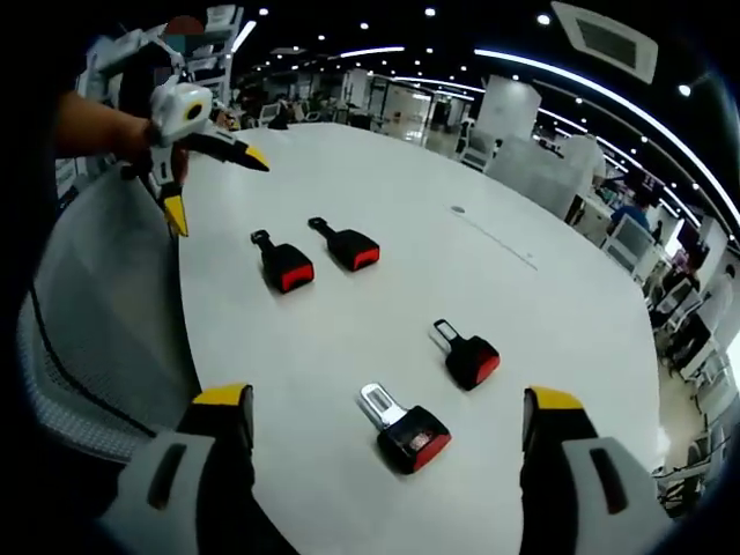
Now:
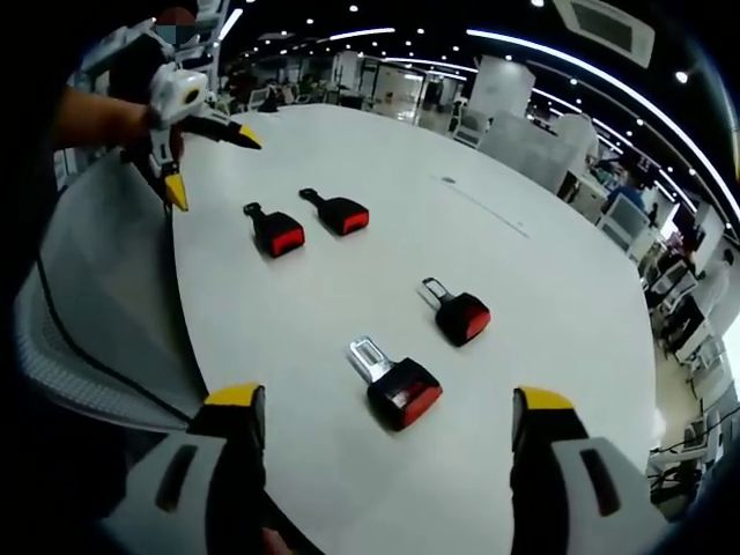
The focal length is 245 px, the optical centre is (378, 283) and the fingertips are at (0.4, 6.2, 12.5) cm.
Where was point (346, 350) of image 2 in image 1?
[357, 396]
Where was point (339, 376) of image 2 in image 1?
[349, 420]
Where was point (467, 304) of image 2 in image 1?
[478, 348]
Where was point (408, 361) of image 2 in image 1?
[419, 408]
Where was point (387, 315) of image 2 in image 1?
[398, 359]
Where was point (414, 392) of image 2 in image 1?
[424, 439]
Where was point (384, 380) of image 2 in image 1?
[395, 427]
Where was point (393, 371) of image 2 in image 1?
[404, 419]
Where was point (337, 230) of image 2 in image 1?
[347, 266]
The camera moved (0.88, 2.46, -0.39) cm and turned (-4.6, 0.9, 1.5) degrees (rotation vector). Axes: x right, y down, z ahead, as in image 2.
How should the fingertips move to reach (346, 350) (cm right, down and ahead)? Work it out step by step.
In image 1: (357, 396)
Lens distortion: too large to triangulate
Depth ≈ 21.7 cm
Right of the camera ≈ -2.9 cm
Down from the camera ≈ 6.2 cm
From the fingertips = (right, down, depth) − fingertips = (-2.9, 6.2, 21.7) − (0.4, 6.2, 12.5) = (-3.3, 0.0, 9.2) cm
Between the fingers? no
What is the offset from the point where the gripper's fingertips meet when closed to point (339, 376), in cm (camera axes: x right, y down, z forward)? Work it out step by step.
In image 1: (349, 420)
Lens distortion: too large to triangulate
Depth ≈ 19.9 cm
Right of the camera ≈ -3.3 cm
Down from the camera ≈ 8.1 cm
From the fingertips = (right, down, depth) − fingertips = (-3.3, 8.1, 19.9) − (0.4, 6.2, 12.5) = (-3.7, 1.9, 7.4) cm
Between the fingers? no
